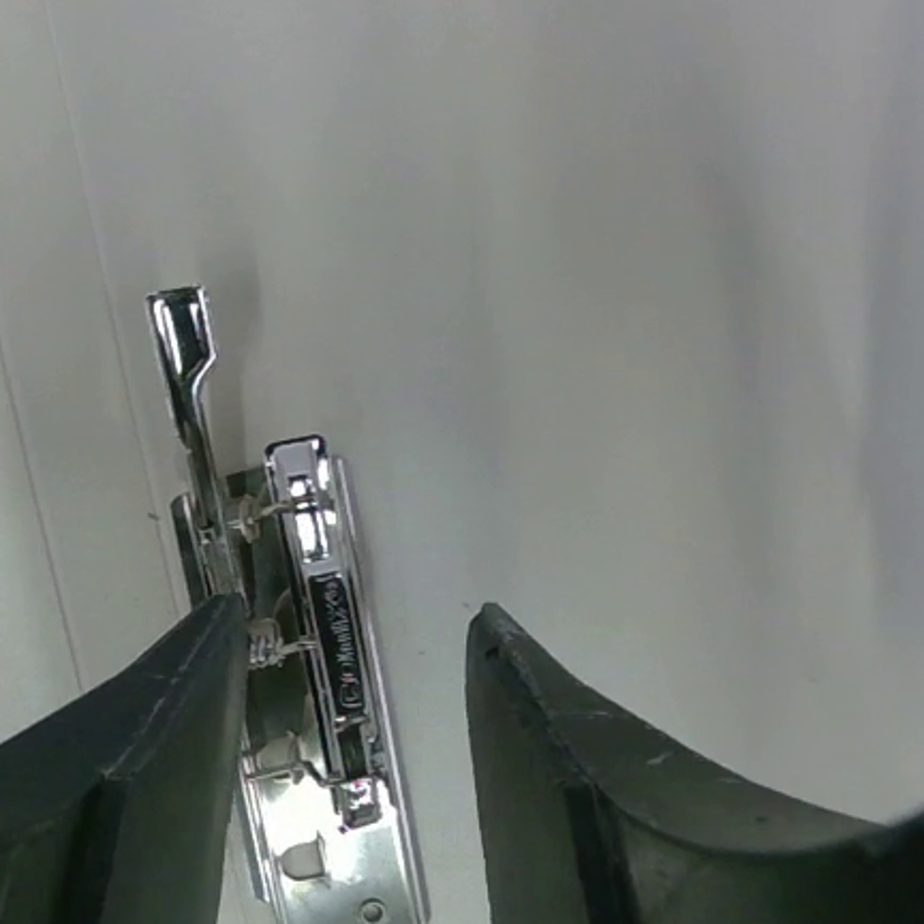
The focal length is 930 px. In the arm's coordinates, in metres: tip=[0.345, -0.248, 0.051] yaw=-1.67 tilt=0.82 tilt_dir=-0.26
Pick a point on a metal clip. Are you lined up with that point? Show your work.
Metal clip: pixel (268, 540)
Where the gripper would land if lowered straight down: (335, 611)
Error right in the image ~ -0.011 m
Error up in the image ~ 0.013 m
Image right, in the arm's axes = (cos(yaw), sin(yaw)) = (cos(-1.67), sin(-1.67)) = (-0.099, -0.995)
Image up, in the arm's axes = (-sin(yaw), cos(yaw)) = (0.995, -0.099)
Move = error right * image right + error up * image up = -0.011 * (-0.099, -0.995) + 0.013 * (0.995, -0.099) = (0.014, 0.010) m
New position = tip + move = (0.345, -0.248) + (0.014, 0.010) = (0.359, -0.238) m
Distance to move = sqrt(0.014**2 + 0.010**2) = 0.017 m
Lined up (within 0.02 m)? 0.017 < 0.02, so yes
